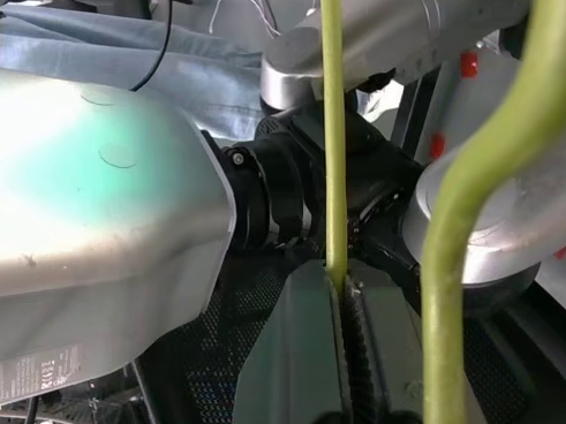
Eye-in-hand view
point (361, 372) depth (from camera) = 70 millimetres
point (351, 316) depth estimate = 80 millimetres
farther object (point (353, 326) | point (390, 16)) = point (390, 16)
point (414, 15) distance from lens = 444 millimetres
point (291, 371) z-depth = 64 millimetres
